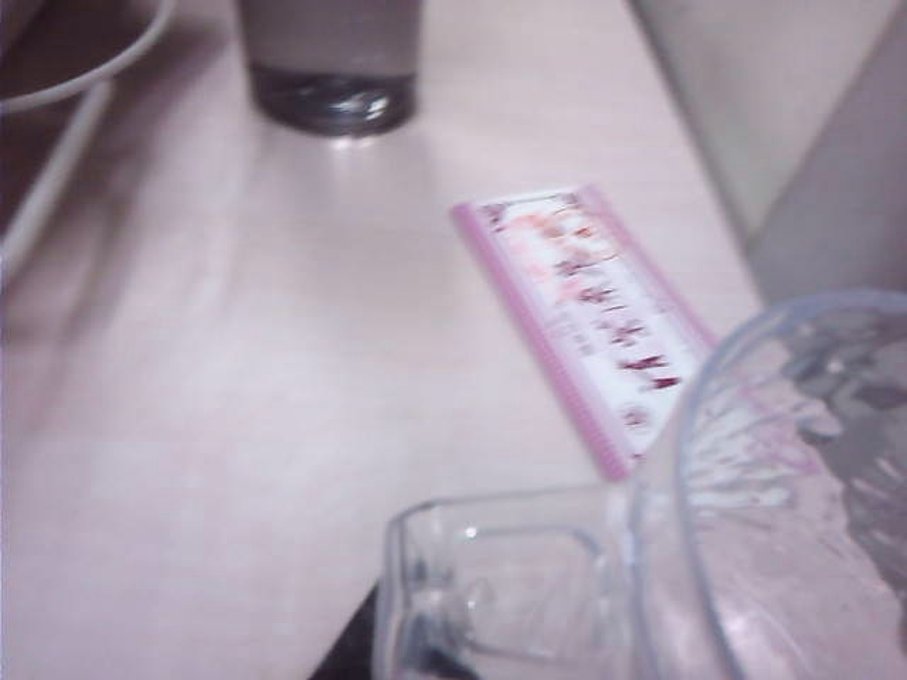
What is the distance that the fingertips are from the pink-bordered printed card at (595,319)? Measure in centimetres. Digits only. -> 13.4
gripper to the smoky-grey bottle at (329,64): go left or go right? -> left
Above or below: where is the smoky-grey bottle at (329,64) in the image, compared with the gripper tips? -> above
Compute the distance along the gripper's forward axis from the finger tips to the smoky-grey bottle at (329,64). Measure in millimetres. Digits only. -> 198
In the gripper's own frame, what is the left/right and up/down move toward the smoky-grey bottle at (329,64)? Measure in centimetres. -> left: 4.4, then up: 5.3
